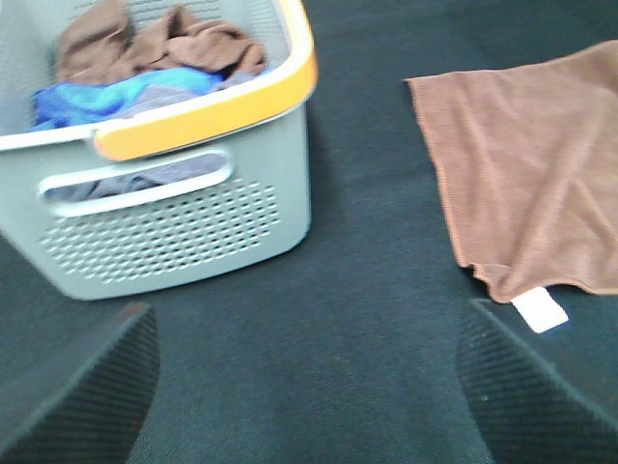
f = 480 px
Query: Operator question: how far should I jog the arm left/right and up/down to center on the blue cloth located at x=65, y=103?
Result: left by 23.4 cm; up by 0.3 cm
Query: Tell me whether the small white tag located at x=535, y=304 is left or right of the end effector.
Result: right
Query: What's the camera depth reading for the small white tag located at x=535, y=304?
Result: 39.0 cm
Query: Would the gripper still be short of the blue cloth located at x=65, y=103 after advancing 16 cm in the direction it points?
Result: yep
